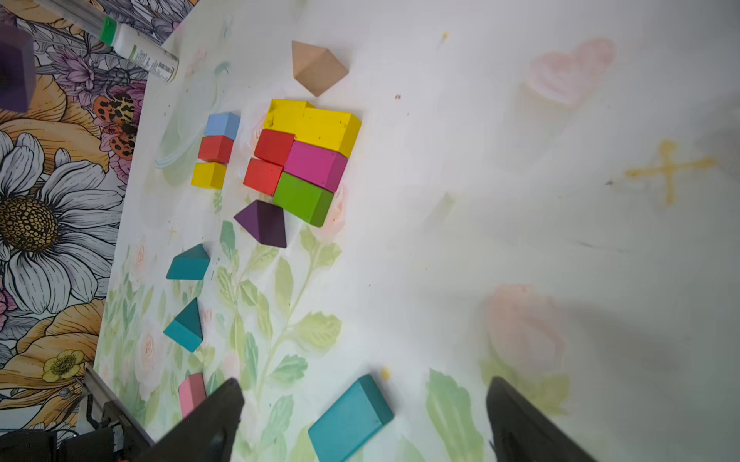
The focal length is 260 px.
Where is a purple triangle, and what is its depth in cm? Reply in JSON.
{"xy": [263, 224], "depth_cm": 24.2}
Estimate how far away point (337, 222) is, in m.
0.222
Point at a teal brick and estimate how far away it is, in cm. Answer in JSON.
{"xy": [347, 420], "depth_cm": 17.1}
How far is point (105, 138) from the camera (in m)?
0.615
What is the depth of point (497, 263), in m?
0.148
